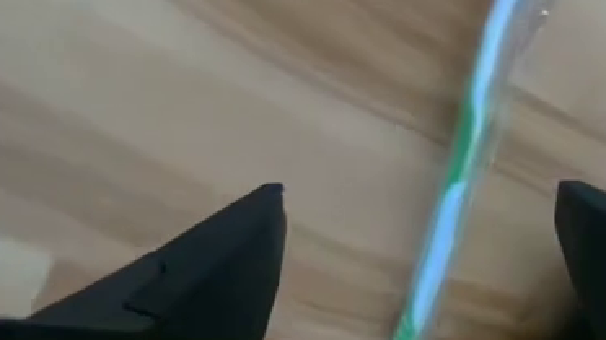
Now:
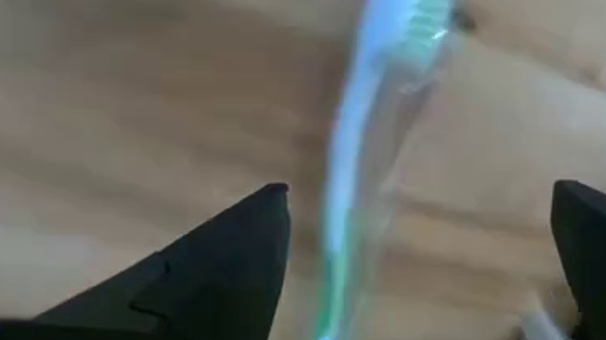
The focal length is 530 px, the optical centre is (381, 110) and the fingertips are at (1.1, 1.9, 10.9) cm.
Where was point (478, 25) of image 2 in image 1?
out of view
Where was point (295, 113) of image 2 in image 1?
[460, 10]
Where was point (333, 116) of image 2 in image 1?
[486, 16]
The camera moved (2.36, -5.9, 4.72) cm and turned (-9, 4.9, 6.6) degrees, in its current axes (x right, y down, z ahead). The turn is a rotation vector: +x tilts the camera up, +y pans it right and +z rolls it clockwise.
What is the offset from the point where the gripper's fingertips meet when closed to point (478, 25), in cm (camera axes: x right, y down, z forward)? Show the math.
Same point in image 1: out of view, so can't triangulate
Depth ≈ 11.0 cm
Right of the camera = (x - centre x) × depth / focal length = (478 - 381) × 11.0 / 530 = 2.0 cm
Down from the camera = (y - centre y) × depth / focal length = (25 - 110) × 11.0 / 530 = -1.8 cm
From the fingertips = (right, down, depth) - fingertips = (2.0, -1.8, 11.0) - (1.1, 1.9, 10.9) = (0.9, -3.7, 0.1) cm
Would the fingertips close on that exact spot? no
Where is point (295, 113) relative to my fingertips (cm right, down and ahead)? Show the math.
Same point in image 1: (460, 10)
Lens distortion: small
Without the rotation = (460, 10) rotated by (9, -4.9, -6.6) degrees = (399, -84)
Shift in y = -84 - 113 = -197 px
Pixels from centre = -84 - 110 = -194 px
Depth = (focal length × move down - pixels from centre × move ahead) / shift = (530 × (-5.9) - (-194) × 4.72) / (-197) = (-3127 - (-915.68)) / (-197) = -2211.32 / (-197) = 11.2 cm
Right of the camera = (x - centre x) × depth / focal length = (295 - 381) × 11.2 / 530 = -1.8 cm
Down from the camera = (y - centre y) × depth / focal length = (113 - 110) × 11.2 / 530 = 0.1 cm
From the fingertips = (right, down, depth) - fingertips = (-1.8, 0.1, 11.2) - (1.1, 1.9, 10.9) = (-2.9, -1.8, 0.3) cm
Would the fingertips close on that exact spot? maybe
